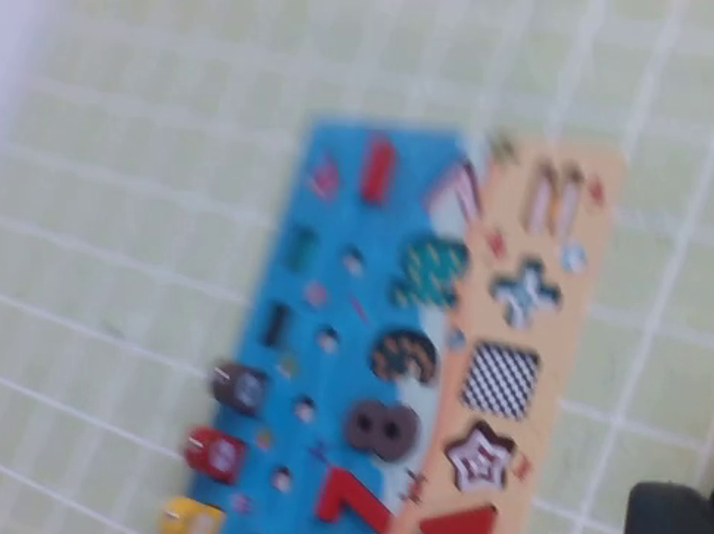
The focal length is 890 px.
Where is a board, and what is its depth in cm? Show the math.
Pixel: (336, 383)
Edge pixels: (210, 384), (535, 477)
Span in pixels = √((535 − 210)² + (477 − 384)²) = 338 px
True span ≈ 17.5 cm
Depth = focal length × true span ÷ span in pixels = 890 × 17.5 ÷ 338 = 46.1 cm
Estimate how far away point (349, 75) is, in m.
0.543
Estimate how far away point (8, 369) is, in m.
0.584
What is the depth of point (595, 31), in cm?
48.5
